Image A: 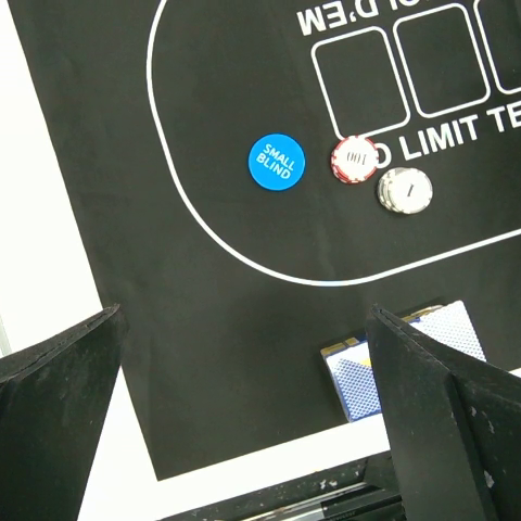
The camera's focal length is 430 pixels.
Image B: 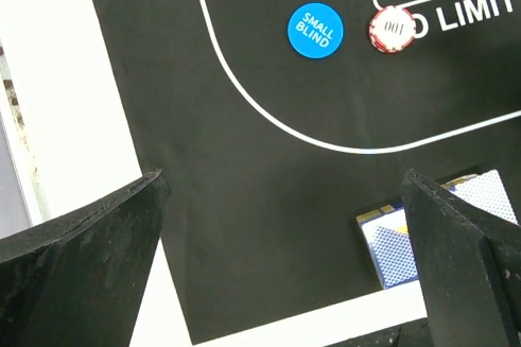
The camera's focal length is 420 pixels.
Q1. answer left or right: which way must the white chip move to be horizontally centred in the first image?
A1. Left

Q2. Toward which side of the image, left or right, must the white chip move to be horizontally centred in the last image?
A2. Left

